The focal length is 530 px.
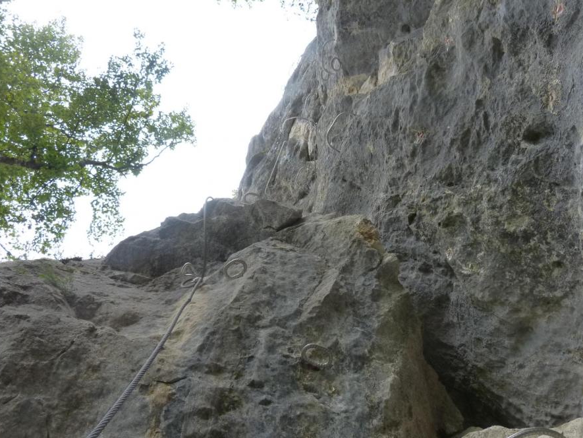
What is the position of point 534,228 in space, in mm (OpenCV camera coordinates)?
(1606, 63, 3471)

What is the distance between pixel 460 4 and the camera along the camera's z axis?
460 centimetres

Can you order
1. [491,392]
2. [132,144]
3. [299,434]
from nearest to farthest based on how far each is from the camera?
[299,434]
[491,392]
[132,144]

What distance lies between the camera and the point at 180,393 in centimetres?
307

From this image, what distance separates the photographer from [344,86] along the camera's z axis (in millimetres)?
6604

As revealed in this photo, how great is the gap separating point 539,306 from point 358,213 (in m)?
2.06

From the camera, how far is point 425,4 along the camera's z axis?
6.04m

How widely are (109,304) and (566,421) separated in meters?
3.23

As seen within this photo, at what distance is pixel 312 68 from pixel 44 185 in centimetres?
427

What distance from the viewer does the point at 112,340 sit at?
348 centimetres

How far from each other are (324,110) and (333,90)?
317mm

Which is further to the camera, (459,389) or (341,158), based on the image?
(341,158)

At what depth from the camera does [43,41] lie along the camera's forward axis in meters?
6.55

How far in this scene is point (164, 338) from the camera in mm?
3271

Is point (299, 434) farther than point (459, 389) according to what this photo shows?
No

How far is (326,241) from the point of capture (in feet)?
14.2

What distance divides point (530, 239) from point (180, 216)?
3.43 m

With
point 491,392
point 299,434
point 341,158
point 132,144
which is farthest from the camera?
point 132,144

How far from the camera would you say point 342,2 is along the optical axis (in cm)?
670

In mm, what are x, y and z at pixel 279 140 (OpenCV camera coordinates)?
(-177, -1173, 7953)

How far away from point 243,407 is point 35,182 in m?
3.85

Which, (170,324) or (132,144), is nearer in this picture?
(170,324)

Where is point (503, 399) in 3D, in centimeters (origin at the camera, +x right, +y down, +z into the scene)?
(139, 118, 344)
